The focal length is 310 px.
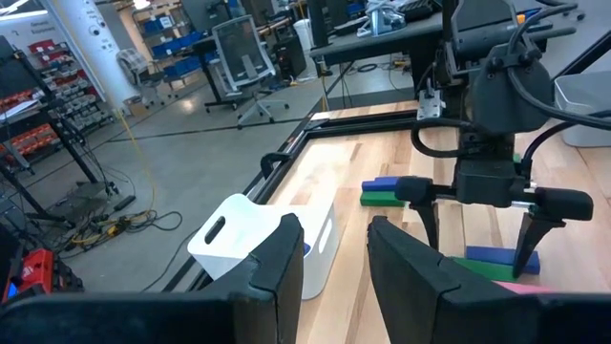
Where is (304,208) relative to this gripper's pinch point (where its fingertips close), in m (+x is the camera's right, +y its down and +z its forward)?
(-0.017, 0.034, 0.379)

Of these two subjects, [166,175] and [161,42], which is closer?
[166,175]

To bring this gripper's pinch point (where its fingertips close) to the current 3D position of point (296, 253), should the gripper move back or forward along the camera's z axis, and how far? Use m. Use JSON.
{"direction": "back", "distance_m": 0.030}

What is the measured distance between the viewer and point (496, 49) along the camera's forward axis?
26.4 centimetres

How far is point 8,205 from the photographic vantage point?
2.181 m

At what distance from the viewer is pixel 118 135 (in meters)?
4.986

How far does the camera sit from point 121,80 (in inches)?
200.88

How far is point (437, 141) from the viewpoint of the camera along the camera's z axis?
0.653m

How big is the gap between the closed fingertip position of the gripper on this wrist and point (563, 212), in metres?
0.305

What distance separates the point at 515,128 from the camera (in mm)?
259

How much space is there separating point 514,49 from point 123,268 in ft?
7.761

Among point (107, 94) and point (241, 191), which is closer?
point (241, 191)

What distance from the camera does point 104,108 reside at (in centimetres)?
526.4

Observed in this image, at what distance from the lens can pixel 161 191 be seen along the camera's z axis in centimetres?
286.5

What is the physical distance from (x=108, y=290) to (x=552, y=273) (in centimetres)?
222.7

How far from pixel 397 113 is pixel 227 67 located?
115.03 inches

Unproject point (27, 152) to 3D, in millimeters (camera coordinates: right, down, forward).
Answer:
(-3938, -314, 4287)

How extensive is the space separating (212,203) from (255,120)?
5.408 feet

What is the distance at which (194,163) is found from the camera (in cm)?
320.6

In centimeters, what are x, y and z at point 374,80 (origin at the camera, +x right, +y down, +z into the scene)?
(77.4, -109.5, 359.8)

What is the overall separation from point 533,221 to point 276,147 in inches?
108.67

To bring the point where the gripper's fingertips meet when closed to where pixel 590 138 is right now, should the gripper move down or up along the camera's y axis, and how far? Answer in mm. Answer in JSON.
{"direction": "up", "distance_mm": 79}

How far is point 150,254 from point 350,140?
6.138 feet

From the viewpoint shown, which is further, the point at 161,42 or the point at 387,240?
the point at 161,42

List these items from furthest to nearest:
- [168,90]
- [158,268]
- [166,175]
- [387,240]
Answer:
[168,90]
[166,175]
[158,268]
[387,240]

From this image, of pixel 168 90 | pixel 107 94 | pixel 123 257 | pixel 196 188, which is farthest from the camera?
pixel 168 90

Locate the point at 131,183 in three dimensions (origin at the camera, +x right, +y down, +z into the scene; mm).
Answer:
(-1844, 94, 3203)
